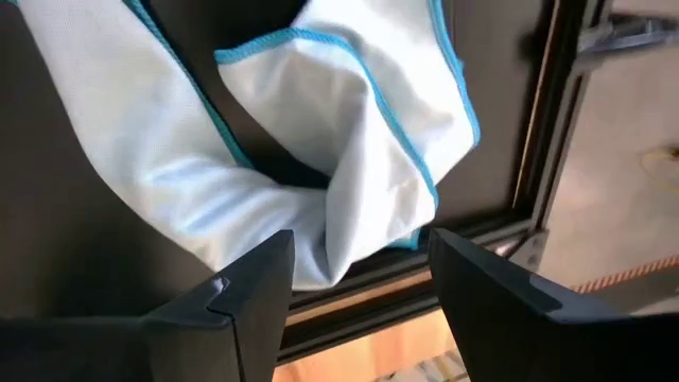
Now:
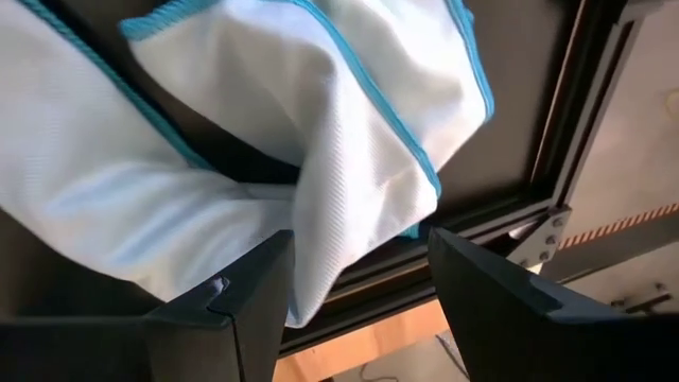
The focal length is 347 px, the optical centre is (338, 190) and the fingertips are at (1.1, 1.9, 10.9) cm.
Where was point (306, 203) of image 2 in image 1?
[335, 197]
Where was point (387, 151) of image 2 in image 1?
[397, 162]
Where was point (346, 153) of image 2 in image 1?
[369, 157]
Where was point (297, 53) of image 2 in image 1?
[340, 80]
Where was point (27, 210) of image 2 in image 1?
[128, 184]
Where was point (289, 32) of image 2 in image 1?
[336, 64]
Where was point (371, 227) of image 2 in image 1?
[384, 225]
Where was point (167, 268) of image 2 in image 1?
[221, 241]
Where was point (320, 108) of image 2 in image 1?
[352, 121]
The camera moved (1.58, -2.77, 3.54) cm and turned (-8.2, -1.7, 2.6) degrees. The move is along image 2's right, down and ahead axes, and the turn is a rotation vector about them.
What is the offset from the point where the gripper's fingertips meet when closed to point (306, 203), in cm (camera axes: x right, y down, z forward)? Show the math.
Same point in image 1: (335, 197)
Lens distortion: small
Without the rotation = (335, 197) rotated by (8.2, 1.7, -2.6) degrees = (345, 147)
Disparity in y = 147 − 203 = -56 px
Pixels from centre = 147 − 190 = -43 px
Depth = (focal length × move down − pixels from centre × move ahead) ÷ disparity = (347 × (-2.77) − (-43) × 3.54) ÷ (-56) = (-961.19 − (-152.22)) ÷ (-56) = -808.97 ÷ (-56) = 14.4 cm
Right of the camera = (x − centre x) × depth ÷ focal length = (306 − 338) × 14.4 ÷ 347 = -1.3 cm
Down from the camera = (y − centre y) × depth ÷ focal length = (203 − 190) × 14.4 ÷ 347 = 0.5 cm
Offset = (right, down, depth) − fingertips = (-1.3, 0.5, 14.4) − (1.1, 1.9, 10.9) = (-2.4, -1.4, 3.5) cm
Is that point where the fingertips would close? no
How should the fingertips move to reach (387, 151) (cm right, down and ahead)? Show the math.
Same point in image 1: (397, 162)
Lens distortion: small
Without the rotation = (397, 162) rotated by (8.2, 1.7, -2.6) degrees = (407, 108)
Disparity in y = 108 − 151 = -43 px
Pixels from centre = 108 − 190 = -82 px
Depth = (focal length × move down − pixels from centre × move ahead) ÷ disparity = (347 × (-2.77) − (-82) × 3.54) ÷ (-43) = (-961.19 − (-290.28)) ÷ (-43) = -670.91 ÷ (-43) = 15.6 cm
Right of the camera = (x − centre x) × depth ÷ focal length = (387 − 338) × 15.6 ÷ 347 = 2.2 cm
Down from the camera = (y − centre y) × depth ÷ focal length = (151 − 190) × 15.6 ÷ 347 = -1.8 cm
Offset = (right, down, depth) − fingertips = (2.2, -1.8, 15.6) − (1.1, 1.9, 10.9) = (1.1, -3.7, 4.7) cm
Is that point where the fingertips would close? no
